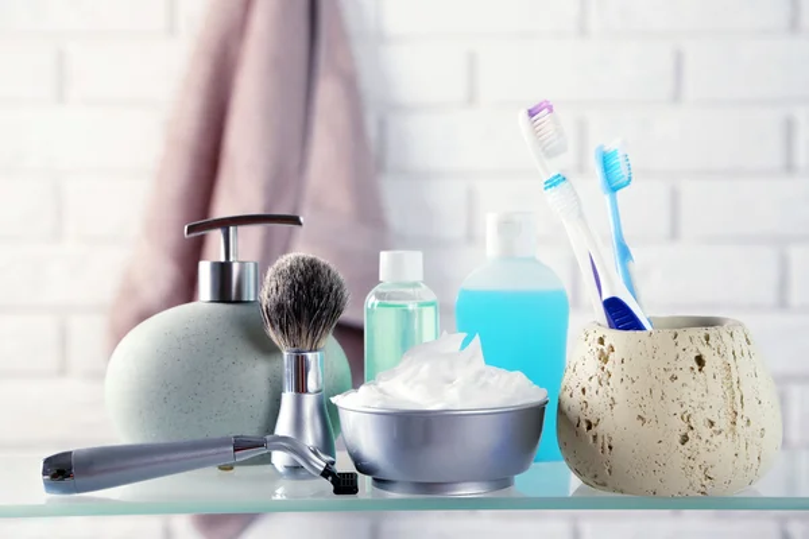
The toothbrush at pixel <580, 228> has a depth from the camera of 69.1 centimeters.
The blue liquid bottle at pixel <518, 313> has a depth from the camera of 75.7 centimeters.
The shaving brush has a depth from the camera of 69.4 centimeters.
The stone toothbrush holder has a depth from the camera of 64.4 centimeters.
